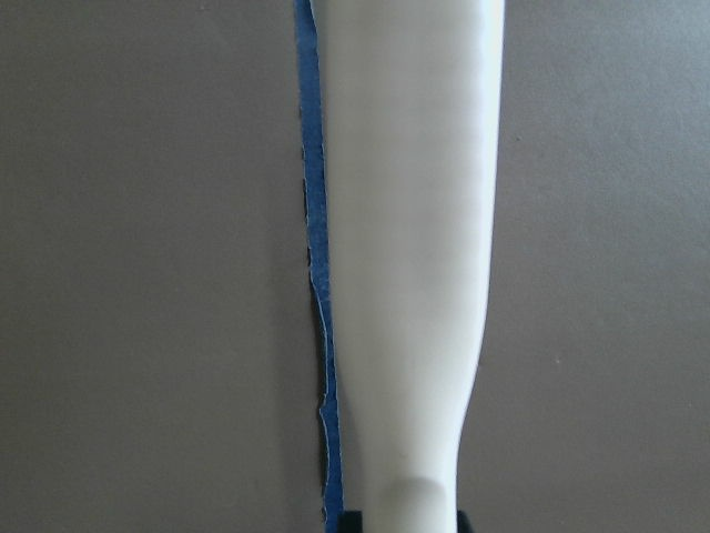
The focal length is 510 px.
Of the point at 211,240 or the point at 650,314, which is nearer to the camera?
the point at 211,240

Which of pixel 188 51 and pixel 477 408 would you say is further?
pixel 477 408

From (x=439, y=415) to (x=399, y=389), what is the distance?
0.011m

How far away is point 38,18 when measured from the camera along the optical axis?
0.737ft

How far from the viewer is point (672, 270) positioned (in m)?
0.277

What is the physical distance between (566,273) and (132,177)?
22.0 cm

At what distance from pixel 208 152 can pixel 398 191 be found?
0.518 ft

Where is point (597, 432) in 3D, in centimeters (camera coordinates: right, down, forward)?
(13.1, 9.1, 27.9)

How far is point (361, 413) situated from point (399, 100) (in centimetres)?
6.9

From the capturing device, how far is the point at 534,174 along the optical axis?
26.1cm

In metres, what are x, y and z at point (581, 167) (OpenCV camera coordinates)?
(0.116, -0.050, 0.264)

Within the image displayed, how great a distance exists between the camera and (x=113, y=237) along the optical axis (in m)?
0.237

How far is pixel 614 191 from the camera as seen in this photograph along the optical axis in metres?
0.268

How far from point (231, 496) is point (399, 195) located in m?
0.210

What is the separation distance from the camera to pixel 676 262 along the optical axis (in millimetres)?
276

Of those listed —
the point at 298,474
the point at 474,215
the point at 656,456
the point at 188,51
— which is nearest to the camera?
the point at 474,215

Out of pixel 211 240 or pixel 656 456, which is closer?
pixel 211 240

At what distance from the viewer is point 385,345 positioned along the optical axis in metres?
0.110

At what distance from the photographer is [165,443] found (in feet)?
0.818

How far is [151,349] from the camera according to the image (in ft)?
0.802

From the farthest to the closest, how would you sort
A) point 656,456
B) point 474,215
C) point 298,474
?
1. point 656,456
2. point 298,474
3. point 474,215

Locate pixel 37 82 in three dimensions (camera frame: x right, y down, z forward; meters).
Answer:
(-0.142, -0.081, 0.227)

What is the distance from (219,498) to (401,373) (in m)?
0.190
